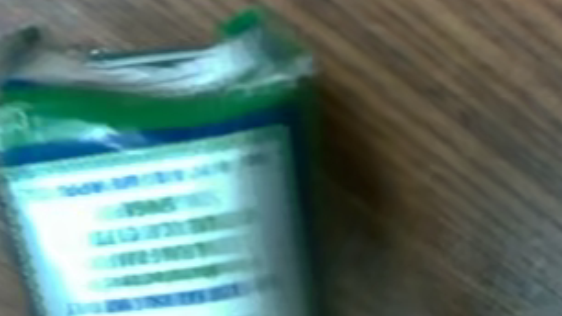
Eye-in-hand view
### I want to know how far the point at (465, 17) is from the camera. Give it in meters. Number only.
0.076

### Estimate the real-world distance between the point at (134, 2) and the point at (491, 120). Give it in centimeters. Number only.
4.9

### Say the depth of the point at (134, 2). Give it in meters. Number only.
0.078

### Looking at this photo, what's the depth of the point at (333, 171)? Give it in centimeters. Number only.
8.2

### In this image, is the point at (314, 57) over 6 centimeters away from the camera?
yep

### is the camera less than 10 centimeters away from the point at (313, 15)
yep

